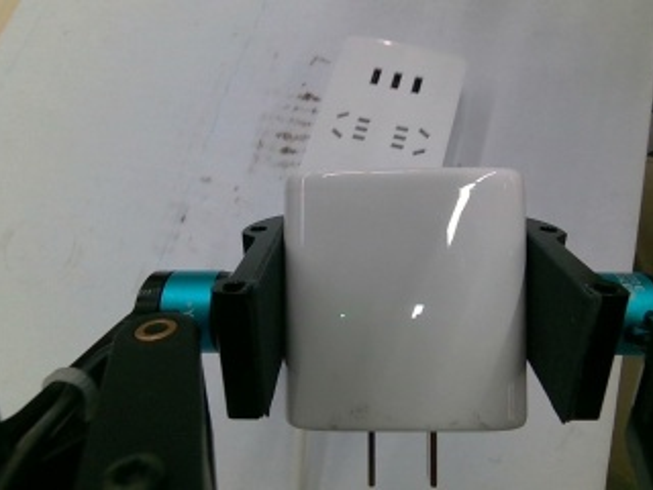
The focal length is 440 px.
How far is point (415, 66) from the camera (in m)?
0.294
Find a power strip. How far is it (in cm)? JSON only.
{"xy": [390, 99], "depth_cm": 28.9}
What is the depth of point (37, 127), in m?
0.333
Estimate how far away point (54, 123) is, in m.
0.333
